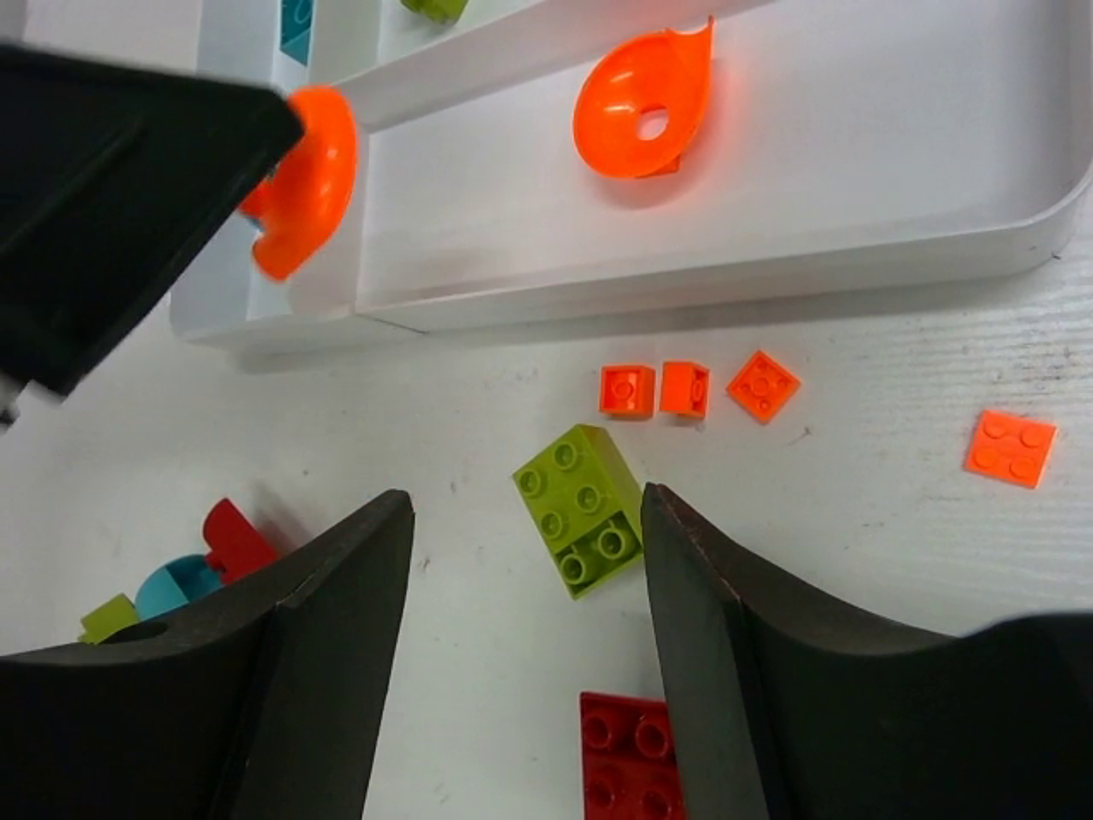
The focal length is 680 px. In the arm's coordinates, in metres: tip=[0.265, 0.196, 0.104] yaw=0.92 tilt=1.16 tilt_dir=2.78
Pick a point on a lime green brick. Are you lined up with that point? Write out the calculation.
Lime green brick: pixel (578, 487)
Going straight down, the gripper lands at: (678, 515)
Error right in the image ≈ -0.024 m
Error up in the image ≈ 0.009 m
Image right, in the arm's axes = (cos(yaw), sin(yaw)) = (cos(0.92), sin(0.92)) = (0.606, 0.796)
Image up, in the arm's axes = (-sin(yaw), cos(yaw)) = (-0.796, 0.606)
Move = error right * image right + error up * image up = -0.024 * (0.606, 0.796) + 0.009 * (-0.796, 0.606) = (-0.022, -0.014) m
Target = tip + move = (0.265, 0.196) + (-0.022, -0.014) = (0.243, 0.182) m
Distance to move = sqrt((-0.022)^2 + (-0.014)^2) = 0.026 m
Lined up (within 0.02 m)? 0.026 >= 0.02, so no
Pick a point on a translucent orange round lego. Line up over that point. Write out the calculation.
Translucent orange round lego: pixel (658, 72)
Going straight down, the gripper lands at: (678, 515)
Error right in the image ≈ 0.012 m (measured in the arm's xy plane; from this camera angle, the point appears left of the landing spot)
Error up in the image ≈ 0.139 m
Image right, in the arm's axes = (cos(yaw), sin(yaw)) = (cos(0.92), sin(0.92)) = (0.606, 0.796)
Image up, in the arm's axes = (-sin(yaw), cos(yaw)) = (-0.796, 0.606)
Move = error right * image right + error up * image up = 0.012 * (0.606, 0.796) + 0.139 * (-0.796, 0.606) = (-0.103, 0.094) m
Target = tip + move = (0.265, 0.196) + (-0.103, 0.094) = (0.162, 0.290) m
Distance to move = sqrt((-0.103)^2 + 0.094^2) = 0.139 m
Lined up before the move (within 0.02 m)? 0.139 >= 0.02, so no
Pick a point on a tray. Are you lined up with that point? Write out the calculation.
Tray: pixel (885, 144)
Going straight down, the gripper lands at: (678, 515)
Error right in the image ≈ 0.072 m
Error up in the image ≈ 0.102 m
Image right, in the arm's axes = (cos(yaw), sin(yaw)) = (cos(0.92), sin(0.92)) = (0.606, 0.796)
Image up, in the arm's axes = (-sin(yaw), cos(yaw)) = (-0.796, 0.606)
Move = error right * image right + error up * image up = 0.072 * (0.606, 0.796) + 0.102 * (-0.796, 0.606) = (-0.038, 0.119) m
Target = tip + move = (0.265, 0.196) + (-0.038, 0.119) = (0.227, 0.315) m
Distance to move = sqrt((-0.038)^2 + 0.119^2) = 0.125 m
Lined up (within 0.02 m)? 0.125 >= 0.02, so no
